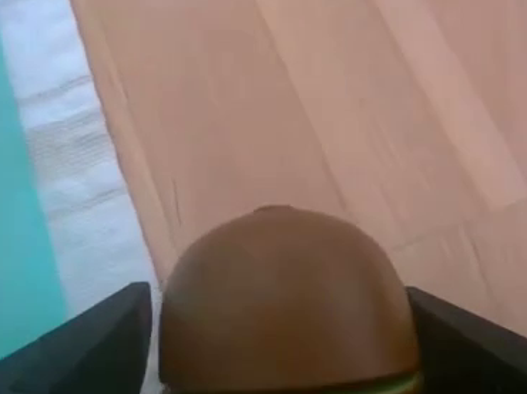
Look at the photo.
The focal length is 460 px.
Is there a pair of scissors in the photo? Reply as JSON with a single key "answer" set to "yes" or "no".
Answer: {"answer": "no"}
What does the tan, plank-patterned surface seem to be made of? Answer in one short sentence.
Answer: It seems to be made of wood or a wood-look laminate.
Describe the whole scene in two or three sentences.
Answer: A smooth brown dome-shaped object with a small nub on top sits at the bottom of the view, with dark gripper fingers on either side of it. Behind it is a tan surface with a wood-grain plank pattern. Along the left side are a white strip that looks like fabric and a teal area.
